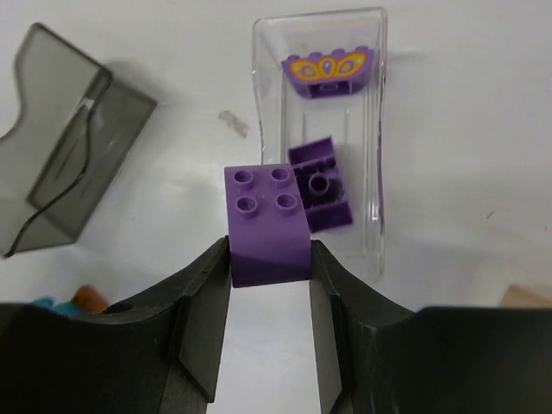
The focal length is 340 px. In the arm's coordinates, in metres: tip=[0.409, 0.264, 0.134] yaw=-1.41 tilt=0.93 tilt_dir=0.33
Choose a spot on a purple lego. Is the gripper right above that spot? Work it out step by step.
Purple lego: at (266, 222)
Where the gripper would land: (270, 248)
Gap right in the image ~ 0.001 m
Gap up in the image ~ 0.011 m
Image right, in the arm's axes = (cos(yaw), sin(yaw)) = (cos(-1.41), sin(-1.41)) = (0.160, -0.987)
Image up, in the arm's axes = (-sin(yaw), cos(yaw)) = (0.987, 0.160)
Move = gap right * image right + gap up * image up = 0.001 * (0.160, -0.987) + 0.011 * (0.987, 0.160) = (0.011, 0.001) m
New position = tip + move = (0.409, 0.264) + (0.011, 0.001) = (0.420, 0.265) m
Length of the move = sqrt(0.011**2 + 0.001**2) = 0.011 m
Lined up (within 0.02 m)? 0.011 < 0.02, so yes
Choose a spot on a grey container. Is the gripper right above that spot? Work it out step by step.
Grey container: at (69, 164)
Where the gripper would land: (270, 248)
Gap right in the image ~ -0.225 m
Gap up in the image ~ 0.064 m
Image right, in the arm's axes = (cos(yaw), sin(yaw)) = (cos(-1.41), sin(-1.41)) = (0.160, -0.987)
Image up, in the arm's axes = (-sin(yaw), cos(yaw)) = (0.987, 0.160)
Move = gap right * image right + gap up * image up = -0.225 * (0.160, -0.987) + 0.064 * (0.987, 0.160) = (0.027, 0.232) m
New position = tip + move = (0.409, 0.264) + (0.027, 0.232) = (0.436, 0.496) m
Length of the move = sqrt(0.027**2 + 0.232**2) = 0.234 m
Lined up (within 0.02 m)? 0.234 >= 0.02, so no
